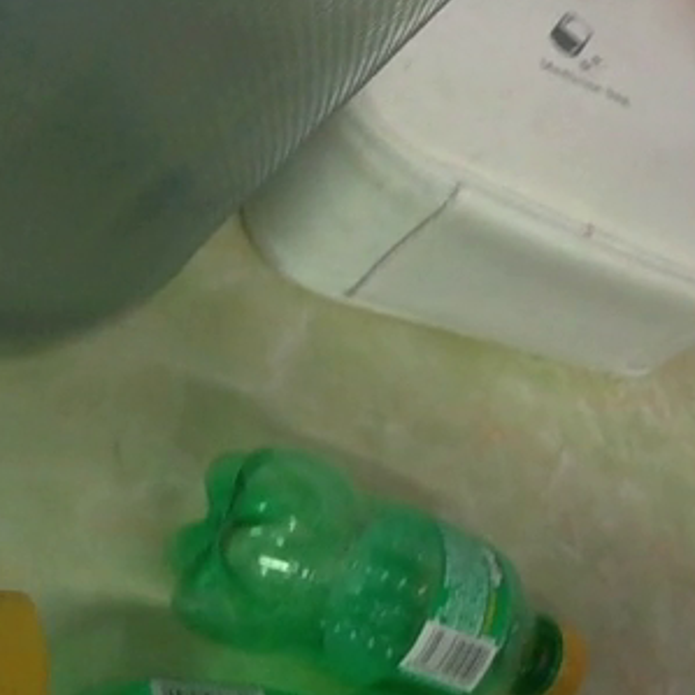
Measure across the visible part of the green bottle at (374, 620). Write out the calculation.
Actual size ≈ 5.7 cm
Edge pixels: (352, 685), (413, 507)
Size in the image = sqrt((413 - 352)^2 + (685 - 507)^2) = 188 px
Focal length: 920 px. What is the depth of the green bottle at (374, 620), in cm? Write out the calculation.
Depth = focal length * actual size / size in the image = 920 * 5.7 / 188 = 27.9 cm
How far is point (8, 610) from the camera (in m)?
0.087
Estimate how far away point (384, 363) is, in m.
0.395
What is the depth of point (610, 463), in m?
0.455
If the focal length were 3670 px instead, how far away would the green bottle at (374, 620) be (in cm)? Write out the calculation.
Depth = focal length * actual size / size in the image = 3670 * 5.7 / 188 = 111.3 cm
